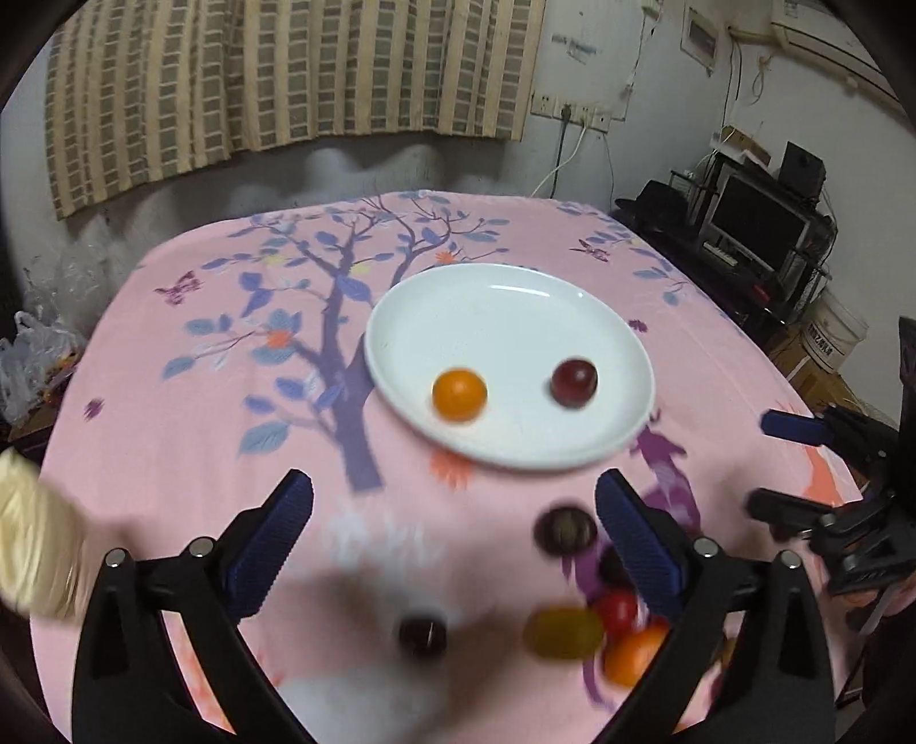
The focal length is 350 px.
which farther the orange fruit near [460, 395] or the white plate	the white plate
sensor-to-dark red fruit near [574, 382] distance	26.4 cm
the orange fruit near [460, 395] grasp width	3.8 cm
